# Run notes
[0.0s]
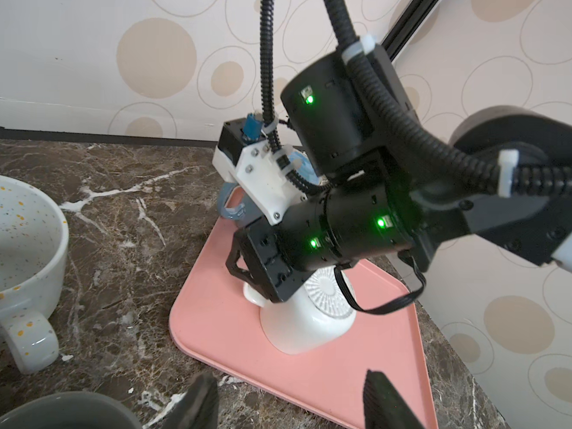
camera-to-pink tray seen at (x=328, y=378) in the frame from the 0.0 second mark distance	35.0 centimetres
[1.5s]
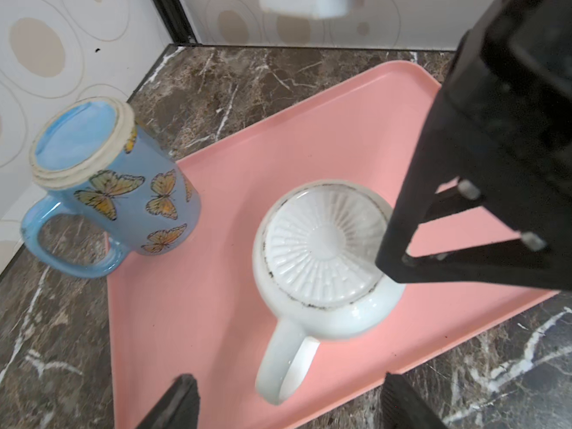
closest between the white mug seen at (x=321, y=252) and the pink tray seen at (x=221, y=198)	The white mug
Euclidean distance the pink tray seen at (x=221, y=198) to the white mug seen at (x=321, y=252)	17.3 centimetres
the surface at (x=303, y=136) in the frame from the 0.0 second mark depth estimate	18.4 centimetres
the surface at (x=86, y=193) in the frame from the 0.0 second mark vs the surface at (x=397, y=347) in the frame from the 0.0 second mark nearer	The surface at (x=86, y=193) in the frame from the 0.0 second mark
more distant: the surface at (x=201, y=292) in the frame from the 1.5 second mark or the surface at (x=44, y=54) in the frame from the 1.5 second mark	The surface at (x=44, y=54) in the frame from the 1.5 second mark
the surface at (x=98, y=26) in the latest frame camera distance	42.1 centimetres
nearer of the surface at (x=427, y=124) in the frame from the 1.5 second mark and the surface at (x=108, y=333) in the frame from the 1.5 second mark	The surface at (x=427, y=124) in the frame from the 1.5 second mark
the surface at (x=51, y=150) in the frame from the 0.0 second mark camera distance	34.4 centimetres
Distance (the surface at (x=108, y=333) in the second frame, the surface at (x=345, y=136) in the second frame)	29.3 centimetres
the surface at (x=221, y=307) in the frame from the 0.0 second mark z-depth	33.3 centimetres
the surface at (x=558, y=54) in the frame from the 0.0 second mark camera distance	45.2 centimetres
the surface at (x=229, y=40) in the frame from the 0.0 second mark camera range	43.5 centimetres
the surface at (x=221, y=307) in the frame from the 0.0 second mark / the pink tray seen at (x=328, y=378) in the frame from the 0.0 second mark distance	15.6 centimetres
